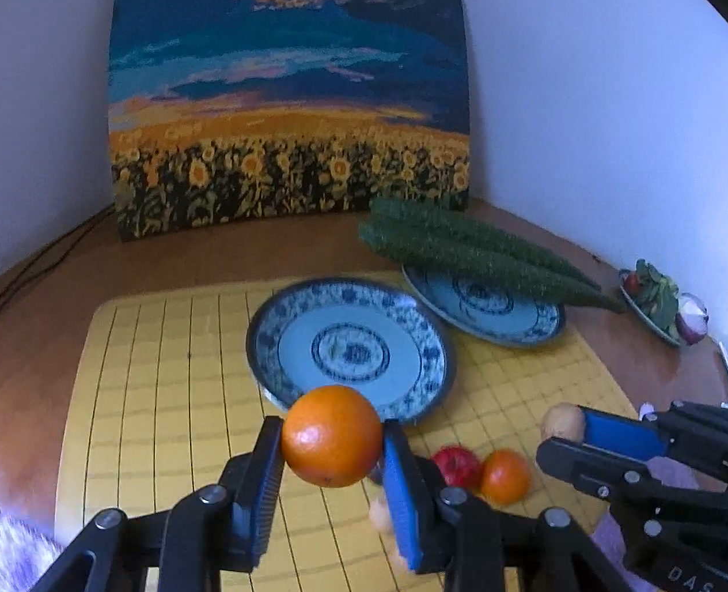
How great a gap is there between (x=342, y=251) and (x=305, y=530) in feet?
0.92

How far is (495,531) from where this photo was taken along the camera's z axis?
61 millimetres

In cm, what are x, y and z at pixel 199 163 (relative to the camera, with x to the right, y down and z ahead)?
(-18.0, -15.5, 34.9)

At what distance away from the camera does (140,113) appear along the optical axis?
11.69 inches

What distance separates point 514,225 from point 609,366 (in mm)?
305

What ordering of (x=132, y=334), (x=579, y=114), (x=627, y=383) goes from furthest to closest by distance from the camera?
(x=579, y=114) > (x=627, y=383) > (x=132, y=334)

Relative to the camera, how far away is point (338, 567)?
13.7cm

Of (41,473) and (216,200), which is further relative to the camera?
(216,200)

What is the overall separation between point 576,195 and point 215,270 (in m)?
0.55

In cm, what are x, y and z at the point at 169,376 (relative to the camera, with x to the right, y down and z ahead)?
(-13.2, 5.2, 20.9)

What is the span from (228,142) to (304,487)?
0.36 m

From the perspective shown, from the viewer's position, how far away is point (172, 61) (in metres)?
0.29

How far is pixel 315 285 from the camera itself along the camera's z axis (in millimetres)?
289

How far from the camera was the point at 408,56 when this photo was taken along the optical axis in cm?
40.9

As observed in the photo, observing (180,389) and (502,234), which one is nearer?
(180,389)

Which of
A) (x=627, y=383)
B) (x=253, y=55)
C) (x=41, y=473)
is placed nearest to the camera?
(x=41, y=473)

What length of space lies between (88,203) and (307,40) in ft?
1.13

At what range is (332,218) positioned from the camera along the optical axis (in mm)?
431

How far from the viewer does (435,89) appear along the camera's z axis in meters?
0.44

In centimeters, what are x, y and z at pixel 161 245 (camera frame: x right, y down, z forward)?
(-21.9, -6.1, 33.9)

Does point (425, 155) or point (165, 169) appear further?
point (425, 155)

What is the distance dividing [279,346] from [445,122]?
1.357 feet

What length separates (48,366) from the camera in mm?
190
